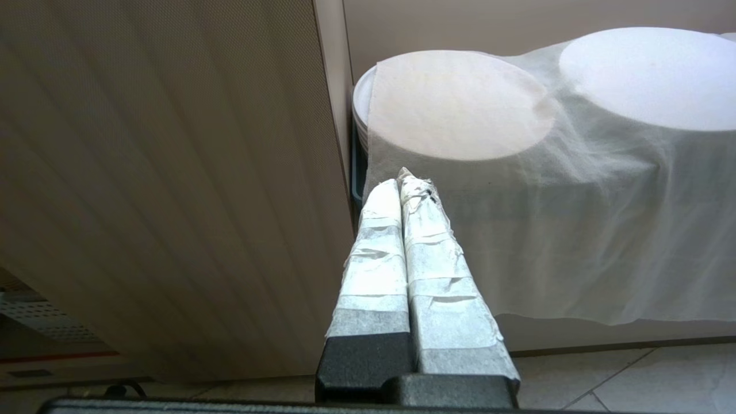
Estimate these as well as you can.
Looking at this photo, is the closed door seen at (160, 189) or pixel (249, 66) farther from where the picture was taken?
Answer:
The farther one is the closed door seen at (160, 189).
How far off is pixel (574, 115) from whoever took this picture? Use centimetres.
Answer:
42.1cm from the camera.
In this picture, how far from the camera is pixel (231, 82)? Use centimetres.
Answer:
Roughly 27.0cm from the viewpoint.
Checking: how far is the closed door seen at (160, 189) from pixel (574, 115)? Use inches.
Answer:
It's about 17.7in.
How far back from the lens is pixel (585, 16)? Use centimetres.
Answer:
Its depth is about 59.1cm.
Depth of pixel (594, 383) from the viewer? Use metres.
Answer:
It's about 0.659m away.
